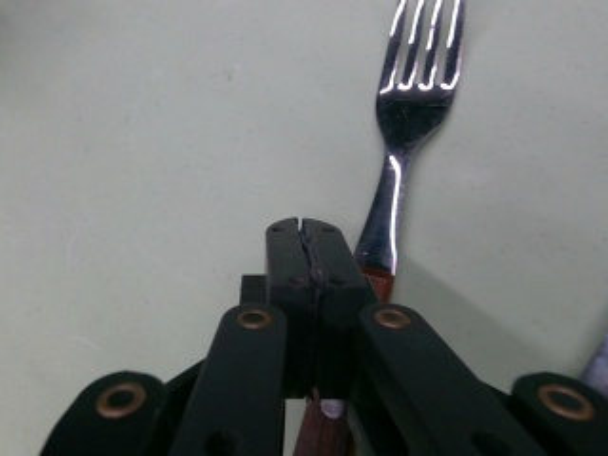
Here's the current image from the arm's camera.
Give me the range from the camera to the spot at pixel (x=59, y=200). (Unit: metres) Reply in plain English.

The spot at pixel (x=59, y=200) appears at a camera distance of 0.171 m.

Is the spot at pixel (x=221, y=31) nearer than 0.3 m to the camera or not? Return a boolean.

True

So which is further, the spot at pixel (x=52, y=331) or the spot at pixel (x=565, y=75)? Reply in plain English.

Comparing the spot at pixel (x=565, y=75) and the spot at pixel (x=52, y=331), the more distant object is the spot at pixel (x=52, y=331).

Which of the spot at pixel (x=356, y=301) and the fork located at (x=409, y=114) is the camera farther from? Reply in plain English.

Between the spot at pixel (x=356, y=301) and the fork located at (x=409, y=114), the one lying at greater depth is the fork located at (x=409, y=114).

Estimate the distance that separates the fork located at (x=409, y=114) and the spot at pixel (x=52, y=331). (Unit: metres) Reply in plain English.

Measured in 3D, the distance from the fork located at (x=409, y=114) to the spot at pixel (x=52, y=331) is 0.152 m.

How far away does the spot at pixel (x=297, y=124) sit from the point where this was shot? (Unit: metres) Reply in plain English.

Seen from the camera, the spot at pixel (x=297, y=124) lies at a depth of 0.148 m.

Tell me the distance from the viewpoint to the spot at pixel (x=202, y=52). (Unit: metres) Reply in plain English.

Looking through the camera, the spot at pixel (x=202, y=52) is about 0.174 m away.

Find the distance between the spot at pixel (x=202, y=52) and the spot at pixel (x=221, y=31). (Unit: metres) Reply in plain English.

Measured point to point, the spot at pixel (x=202, y=52) and the spot at pixel (x=221, y=31) are 0.012 m apart.

